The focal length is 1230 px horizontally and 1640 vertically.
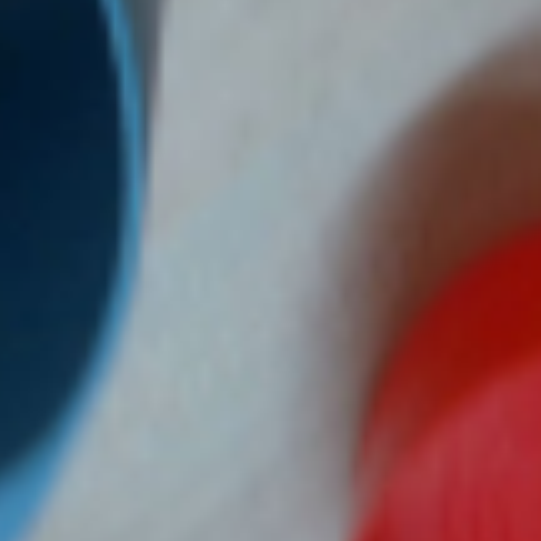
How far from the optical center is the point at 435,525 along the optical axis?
266mm

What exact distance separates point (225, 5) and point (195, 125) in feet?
0.061

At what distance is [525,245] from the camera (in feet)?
0.779

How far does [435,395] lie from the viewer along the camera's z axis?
22.6 cm

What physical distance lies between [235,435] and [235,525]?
1.8 centimetres

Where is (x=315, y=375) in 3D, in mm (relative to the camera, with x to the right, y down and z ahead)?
(9, 16, 255)

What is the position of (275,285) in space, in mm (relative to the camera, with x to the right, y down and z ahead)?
(1, 2, 248)

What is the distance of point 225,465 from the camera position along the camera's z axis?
0.263 m

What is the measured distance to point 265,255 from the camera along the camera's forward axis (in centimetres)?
24.5

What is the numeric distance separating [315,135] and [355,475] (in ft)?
0.194

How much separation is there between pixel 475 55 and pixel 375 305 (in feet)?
0.143

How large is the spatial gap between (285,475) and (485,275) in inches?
2.26

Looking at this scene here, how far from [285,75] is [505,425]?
74 mm

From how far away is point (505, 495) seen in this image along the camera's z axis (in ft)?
0.866

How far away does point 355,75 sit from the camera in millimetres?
232

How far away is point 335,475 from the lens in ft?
0.864

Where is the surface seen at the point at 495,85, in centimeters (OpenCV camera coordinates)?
(4.2, -2.6, 23.2)

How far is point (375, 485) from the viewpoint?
227 mm
